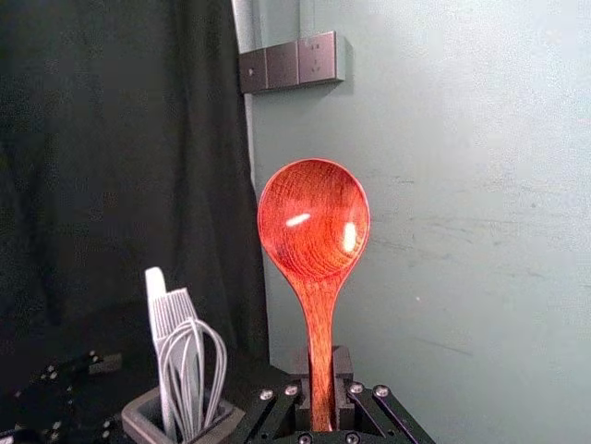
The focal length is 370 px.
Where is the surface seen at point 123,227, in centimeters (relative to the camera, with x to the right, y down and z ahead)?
(-38.7, 1.0, 81.7)

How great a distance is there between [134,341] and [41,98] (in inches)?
19.39

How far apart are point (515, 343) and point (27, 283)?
3.045ft

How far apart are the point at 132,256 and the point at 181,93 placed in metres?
0.393

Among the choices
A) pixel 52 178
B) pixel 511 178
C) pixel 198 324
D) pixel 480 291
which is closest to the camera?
pixel 198 324

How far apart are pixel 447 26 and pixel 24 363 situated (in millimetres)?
935

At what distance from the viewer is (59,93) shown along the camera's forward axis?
0.696 metres

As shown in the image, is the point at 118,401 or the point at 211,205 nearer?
the point at 118,401

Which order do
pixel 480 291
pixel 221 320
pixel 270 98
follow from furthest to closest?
pixel 221 320 → pixel 270 98 → pixel 480 291

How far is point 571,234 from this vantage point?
56.2cm

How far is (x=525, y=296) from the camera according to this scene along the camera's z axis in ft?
2.028

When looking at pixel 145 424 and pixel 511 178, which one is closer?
pixel 145 424

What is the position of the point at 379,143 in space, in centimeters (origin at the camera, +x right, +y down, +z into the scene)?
(17.0, -15.7, 72.3)

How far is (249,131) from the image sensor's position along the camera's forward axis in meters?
0.918

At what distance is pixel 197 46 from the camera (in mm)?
816

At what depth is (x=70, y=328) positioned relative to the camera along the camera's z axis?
742 millimetres

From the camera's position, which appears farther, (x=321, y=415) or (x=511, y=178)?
(x=511, y=178)

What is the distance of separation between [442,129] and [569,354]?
43.1 centimetres

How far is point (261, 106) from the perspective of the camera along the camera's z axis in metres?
0.888

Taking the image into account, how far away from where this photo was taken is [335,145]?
0.785 m

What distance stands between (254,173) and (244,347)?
48.1cm

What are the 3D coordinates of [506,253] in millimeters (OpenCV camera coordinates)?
(365, 54, 623)

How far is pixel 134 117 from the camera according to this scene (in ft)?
2.575
